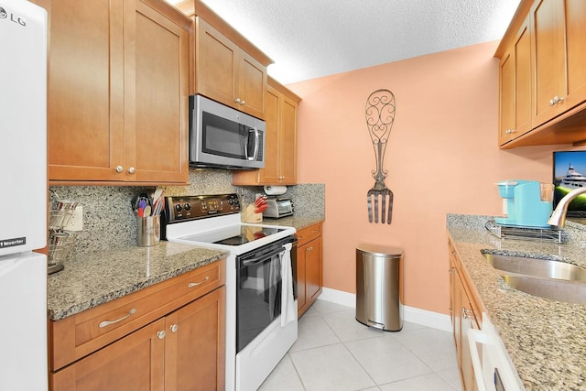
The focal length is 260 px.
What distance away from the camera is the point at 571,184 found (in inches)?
71.8

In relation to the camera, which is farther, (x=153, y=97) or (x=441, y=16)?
(x=441, y=16)

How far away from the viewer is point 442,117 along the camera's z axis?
234 cm

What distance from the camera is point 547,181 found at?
194 cm

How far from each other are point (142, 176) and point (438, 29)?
93.6 inches

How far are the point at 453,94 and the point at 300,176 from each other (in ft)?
5.55

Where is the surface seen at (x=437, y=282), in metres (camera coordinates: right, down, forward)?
(1.34, 0.81, 2.38)

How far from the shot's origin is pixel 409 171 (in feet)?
8.13

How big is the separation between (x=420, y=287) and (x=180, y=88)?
2595mm

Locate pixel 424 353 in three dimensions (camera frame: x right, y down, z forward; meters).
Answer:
(1.03, 1.24, 2.00)

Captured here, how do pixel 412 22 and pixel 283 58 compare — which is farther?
pixel 283 58

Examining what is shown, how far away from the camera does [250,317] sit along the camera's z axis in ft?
4.97

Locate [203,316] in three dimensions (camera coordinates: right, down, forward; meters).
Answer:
(-0.45, 0.60, 1.28)

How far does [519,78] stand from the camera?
5.54 ft

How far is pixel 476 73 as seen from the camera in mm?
2205

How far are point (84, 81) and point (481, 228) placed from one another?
9.27 feet

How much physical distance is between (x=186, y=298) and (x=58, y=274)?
0.51 m

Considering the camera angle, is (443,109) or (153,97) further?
(443,109)

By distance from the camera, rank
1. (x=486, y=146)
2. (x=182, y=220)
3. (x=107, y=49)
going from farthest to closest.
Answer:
(x=486, y=146) → (x=182, y=220) → (x=107, y=49)

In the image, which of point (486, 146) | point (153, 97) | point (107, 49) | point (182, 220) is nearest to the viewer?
point (107, 49)

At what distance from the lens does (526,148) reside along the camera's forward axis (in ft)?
6.66

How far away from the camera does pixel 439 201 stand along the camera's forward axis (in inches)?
92.6

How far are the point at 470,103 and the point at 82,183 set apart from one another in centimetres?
280
